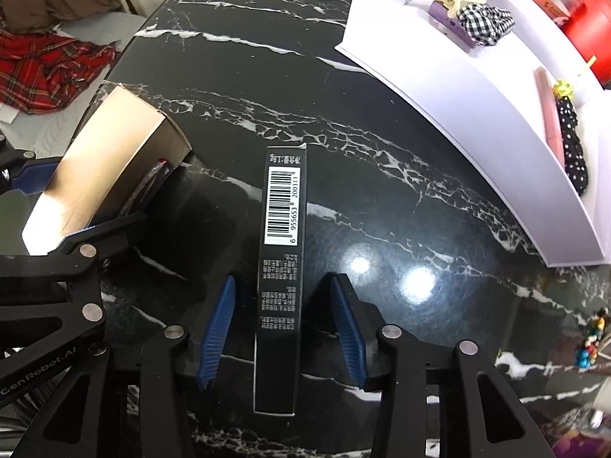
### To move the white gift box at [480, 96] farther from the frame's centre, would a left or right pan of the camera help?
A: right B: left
B

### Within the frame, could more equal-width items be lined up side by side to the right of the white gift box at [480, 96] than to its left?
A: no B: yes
A

